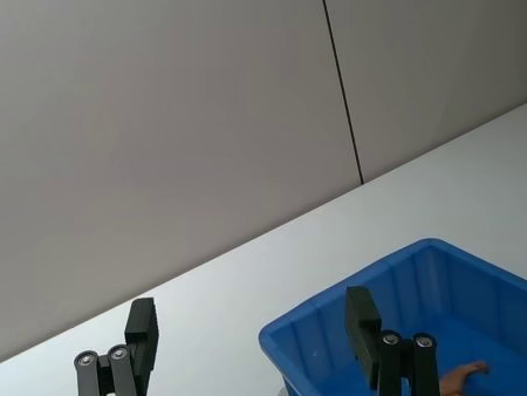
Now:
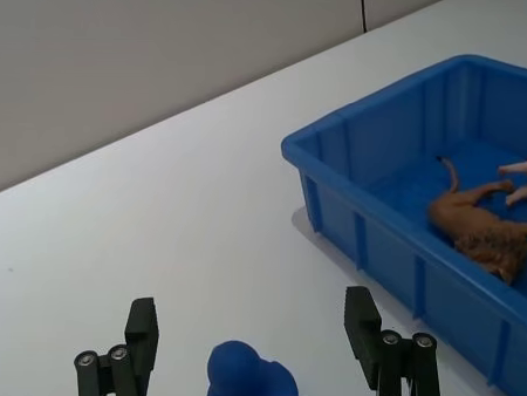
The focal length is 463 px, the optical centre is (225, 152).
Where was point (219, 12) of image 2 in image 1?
[223, 179]
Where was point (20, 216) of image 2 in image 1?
[37, 381]
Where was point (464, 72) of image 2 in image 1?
[430, 254]
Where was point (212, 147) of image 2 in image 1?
[214, 311]
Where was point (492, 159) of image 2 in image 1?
[465, 338]
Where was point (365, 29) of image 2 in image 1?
[362, 181]
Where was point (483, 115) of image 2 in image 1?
[453, 293]
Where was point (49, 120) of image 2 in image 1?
[70, 283]
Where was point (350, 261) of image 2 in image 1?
out of view
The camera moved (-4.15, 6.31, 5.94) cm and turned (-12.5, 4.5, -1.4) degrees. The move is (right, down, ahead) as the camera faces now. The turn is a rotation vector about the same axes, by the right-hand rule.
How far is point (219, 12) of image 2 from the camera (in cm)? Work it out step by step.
Match in image 1: (223, 179)
Lens distortion: small
Without the rotation = (223, 179) rotated by (12.5, -4.5, 1.4) degrees = (187, 77)
Shift in y = 77 − 12 = 65 px
Pixels from centre = 77 − 152 = -75 px
Depth = (focal length × move down − pixels from centre × move ahead) / shift = (463 × 6.31 − (-75) × 5.94) / 65 = (2921.53 − (-445.5)) / 65 = 3367.03 / 65 = 51.8 cm
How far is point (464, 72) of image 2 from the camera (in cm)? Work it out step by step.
Match in image 1: (430, 254)
Lens distortion: small
Without the rotation = (430, 254) rotated by (12.5, -4.5, 1.4) degrees = (382, 154)
Shift in x = 382 − 464 = -82 px
Pixels from centre = 382 − 225 = 157 px
Depth = (focal length × move right − pixels from centre × move ahead) / shift = (463 × (-4.15) − 157 × 5.94) / (-82) = (-1921.45 − 932.58) / (-82) = -2854.03 / (-82) = 34.8 cm
